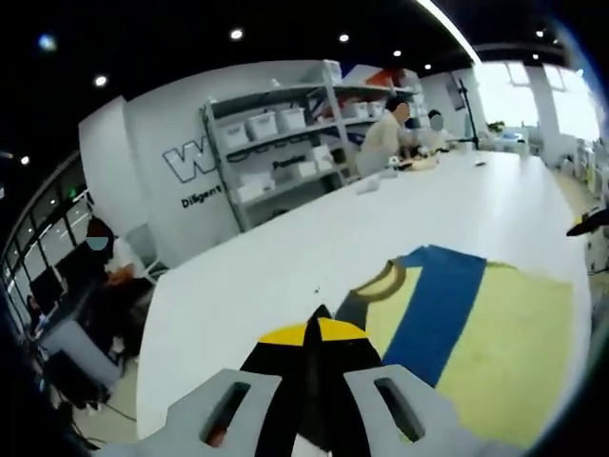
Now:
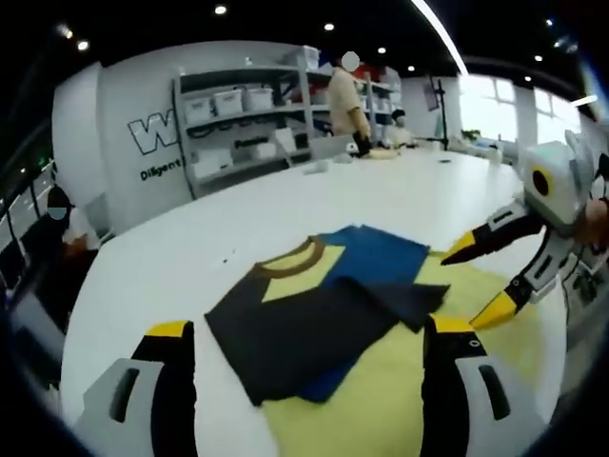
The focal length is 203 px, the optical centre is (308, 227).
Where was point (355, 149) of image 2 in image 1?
[397, 163]
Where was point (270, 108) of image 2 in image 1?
[304, 127]
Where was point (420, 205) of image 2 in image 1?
[471, 218]
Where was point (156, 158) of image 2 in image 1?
[196, 185]
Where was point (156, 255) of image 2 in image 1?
[233, 288]
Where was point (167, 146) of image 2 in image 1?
[206, 173]
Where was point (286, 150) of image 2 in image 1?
[326, 167]
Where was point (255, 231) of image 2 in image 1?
[334, 259]
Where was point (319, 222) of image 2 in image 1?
[387, 244]
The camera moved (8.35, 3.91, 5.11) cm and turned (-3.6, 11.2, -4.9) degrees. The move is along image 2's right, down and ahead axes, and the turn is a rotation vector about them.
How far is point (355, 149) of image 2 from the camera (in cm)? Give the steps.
In image 1: (397, 163)
Lens distortion: too large to triangulate
Depth by eye: about 116.0 cm
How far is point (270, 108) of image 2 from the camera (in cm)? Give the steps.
In image 1: (304, 127)
Lens distortion: too large to triangulate
Depth by eye: about 195.7 cm
